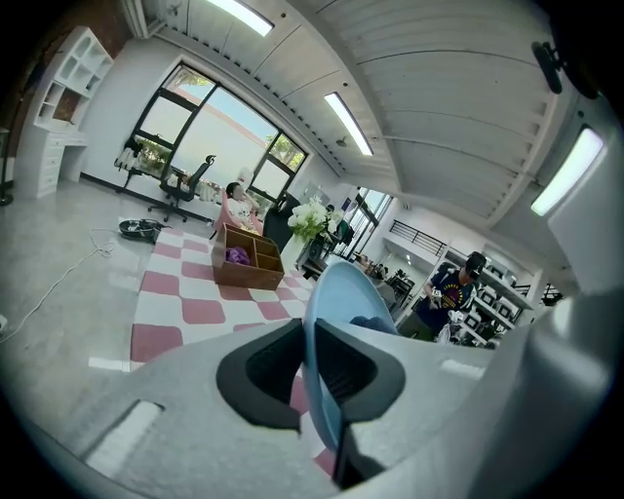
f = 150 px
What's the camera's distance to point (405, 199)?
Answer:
2.92m from the camera.
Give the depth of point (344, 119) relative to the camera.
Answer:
Maybe 1.61m.
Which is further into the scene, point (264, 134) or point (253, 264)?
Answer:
Farther: point (264, 134)
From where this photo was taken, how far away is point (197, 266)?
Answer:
Roughly 0.35m from the viewpoint.
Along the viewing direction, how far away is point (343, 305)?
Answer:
I'd say 0.16m.
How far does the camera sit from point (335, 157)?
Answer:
Roughly 3.58m.
